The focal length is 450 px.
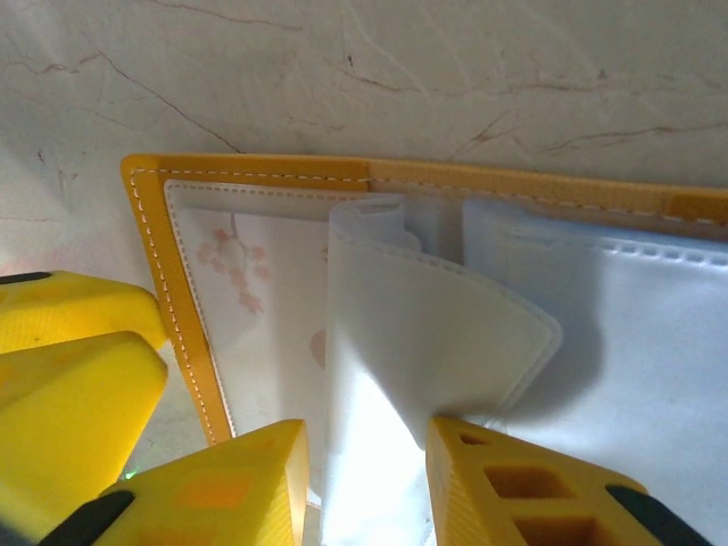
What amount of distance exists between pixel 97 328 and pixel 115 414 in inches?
1.41

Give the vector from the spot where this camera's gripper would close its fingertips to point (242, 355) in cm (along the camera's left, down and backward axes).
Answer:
(3.4, -1.2, -3.2)

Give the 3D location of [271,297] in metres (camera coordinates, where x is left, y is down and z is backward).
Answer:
(0.021, 0.005, -0.106)

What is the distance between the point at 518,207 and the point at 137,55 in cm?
8.7

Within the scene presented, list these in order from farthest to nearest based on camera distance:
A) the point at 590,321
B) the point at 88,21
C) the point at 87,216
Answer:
the point at 87,216 > the point at 88,21 > the point at 590,321

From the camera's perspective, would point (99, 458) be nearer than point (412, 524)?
Yes

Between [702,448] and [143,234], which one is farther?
[143,234]

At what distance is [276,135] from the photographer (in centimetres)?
8.6

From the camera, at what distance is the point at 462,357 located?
77 mm

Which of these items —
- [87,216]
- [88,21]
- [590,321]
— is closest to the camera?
[590,321]

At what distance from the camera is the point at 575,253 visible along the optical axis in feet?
0.203

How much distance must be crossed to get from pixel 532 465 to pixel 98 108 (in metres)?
0.126

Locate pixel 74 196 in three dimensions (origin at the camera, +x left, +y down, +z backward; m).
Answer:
(0.089, -0.025, -0.139)

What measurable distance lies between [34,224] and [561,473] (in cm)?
18.7

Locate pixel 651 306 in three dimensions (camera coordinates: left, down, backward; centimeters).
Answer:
(-4.0, 0.4, -6.1)

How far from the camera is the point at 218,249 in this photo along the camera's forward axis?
10.7cm

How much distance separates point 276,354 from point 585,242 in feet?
0.263

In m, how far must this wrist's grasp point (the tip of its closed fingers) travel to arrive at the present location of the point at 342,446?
0.007

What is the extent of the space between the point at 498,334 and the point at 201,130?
0.243 feet

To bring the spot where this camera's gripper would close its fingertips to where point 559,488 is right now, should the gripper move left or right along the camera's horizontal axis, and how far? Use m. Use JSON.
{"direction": "right", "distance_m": 0.028}

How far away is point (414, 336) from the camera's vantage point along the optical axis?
78mm

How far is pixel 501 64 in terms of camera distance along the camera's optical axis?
0.199 feet

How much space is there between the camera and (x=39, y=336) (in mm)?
110

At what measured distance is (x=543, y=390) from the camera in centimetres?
7.5

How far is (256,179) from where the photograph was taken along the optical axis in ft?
0.294

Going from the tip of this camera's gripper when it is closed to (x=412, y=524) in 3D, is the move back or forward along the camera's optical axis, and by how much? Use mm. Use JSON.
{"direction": "forward", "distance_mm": 17}

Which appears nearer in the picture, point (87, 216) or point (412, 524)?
point (412, 524)
